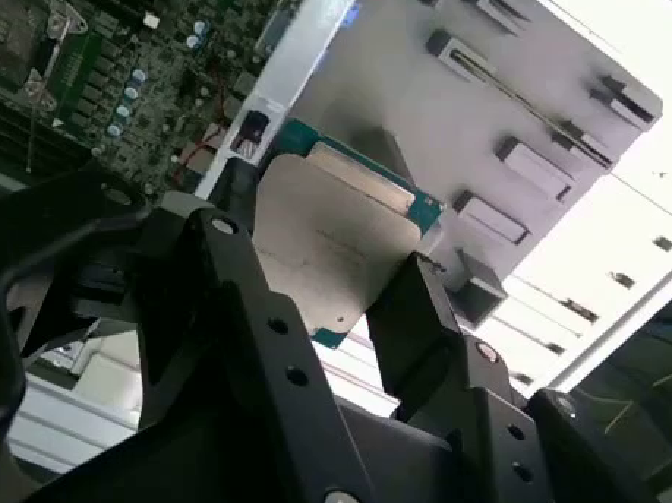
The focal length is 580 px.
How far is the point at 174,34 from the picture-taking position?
353 mm

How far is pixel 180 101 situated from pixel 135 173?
0.061m

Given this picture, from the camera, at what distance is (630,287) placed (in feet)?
1.595

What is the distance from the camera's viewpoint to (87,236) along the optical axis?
89 mm

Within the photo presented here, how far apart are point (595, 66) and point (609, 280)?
0.176 meters

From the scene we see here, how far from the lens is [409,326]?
5.40 inches

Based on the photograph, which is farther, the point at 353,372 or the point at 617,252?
the point at 353,372

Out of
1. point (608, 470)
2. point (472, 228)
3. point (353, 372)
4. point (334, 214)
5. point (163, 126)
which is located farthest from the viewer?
point (353, 372)

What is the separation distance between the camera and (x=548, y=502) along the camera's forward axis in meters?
0.083

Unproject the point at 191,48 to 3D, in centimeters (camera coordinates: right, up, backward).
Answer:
(-9.1, 12.7, -35.8)

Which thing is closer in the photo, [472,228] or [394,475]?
[394,475]

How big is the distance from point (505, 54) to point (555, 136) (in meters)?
0.069

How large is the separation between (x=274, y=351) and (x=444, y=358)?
0.176ft

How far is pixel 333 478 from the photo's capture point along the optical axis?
0.064m

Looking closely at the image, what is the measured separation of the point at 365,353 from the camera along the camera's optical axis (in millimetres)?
501

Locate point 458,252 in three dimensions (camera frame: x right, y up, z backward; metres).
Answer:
(0.093, -0.001, -0.451)

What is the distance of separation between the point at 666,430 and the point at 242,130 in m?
1.665

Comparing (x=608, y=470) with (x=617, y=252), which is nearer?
(x=608, y=470)

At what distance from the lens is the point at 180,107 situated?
375mm

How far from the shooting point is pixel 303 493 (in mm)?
60

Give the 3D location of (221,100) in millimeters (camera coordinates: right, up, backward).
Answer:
(-74, 98, -372)

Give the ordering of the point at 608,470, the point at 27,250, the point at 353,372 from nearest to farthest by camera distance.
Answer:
the point at 27,250
the point at 608,470
the point at 353,372

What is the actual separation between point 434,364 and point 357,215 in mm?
40
